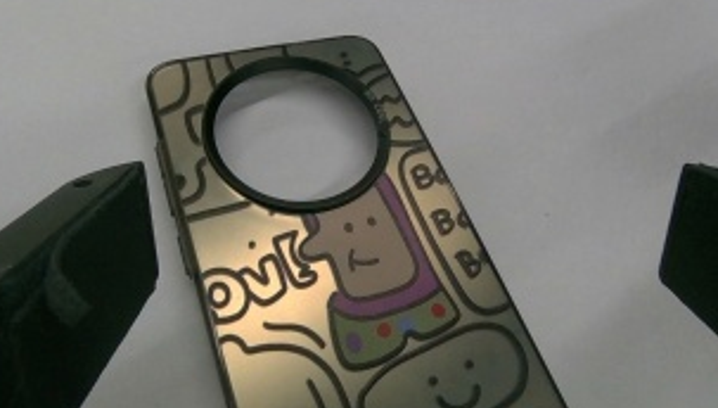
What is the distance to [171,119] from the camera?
14.8cm

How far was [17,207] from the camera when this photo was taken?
139 mm

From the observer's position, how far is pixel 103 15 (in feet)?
0.571

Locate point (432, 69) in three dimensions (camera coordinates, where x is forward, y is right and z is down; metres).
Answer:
(0.194, 0.028, -0.051)

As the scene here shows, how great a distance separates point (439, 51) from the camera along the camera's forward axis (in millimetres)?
199

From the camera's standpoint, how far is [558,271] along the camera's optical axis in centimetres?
16.5

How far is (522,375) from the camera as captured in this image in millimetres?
134

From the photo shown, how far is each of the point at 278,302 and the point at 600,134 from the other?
0.141 meters

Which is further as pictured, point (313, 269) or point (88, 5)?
point (88, 5)

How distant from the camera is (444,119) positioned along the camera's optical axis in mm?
184

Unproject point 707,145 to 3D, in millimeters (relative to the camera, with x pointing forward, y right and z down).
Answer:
(205, 139, -23)

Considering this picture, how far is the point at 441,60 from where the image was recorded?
197mm

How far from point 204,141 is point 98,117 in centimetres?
4.0

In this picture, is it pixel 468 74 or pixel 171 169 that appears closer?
pixel 171 169

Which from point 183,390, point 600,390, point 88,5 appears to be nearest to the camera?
point 183,390

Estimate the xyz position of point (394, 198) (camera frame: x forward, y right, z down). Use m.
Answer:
(0.150, 0.010, -0.002)

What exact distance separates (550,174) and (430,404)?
0.314 feet

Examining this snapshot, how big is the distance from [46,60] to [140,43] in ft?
0.097

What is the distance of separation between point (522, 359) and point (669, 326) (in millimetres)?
62

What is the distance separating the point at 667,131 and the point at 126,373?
0.680 feet

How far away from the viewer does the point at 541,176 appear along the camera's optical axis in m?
0.181

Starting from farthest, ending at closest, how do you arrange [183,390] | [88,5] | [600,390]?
[88,5]
[600,390]
[183,390]
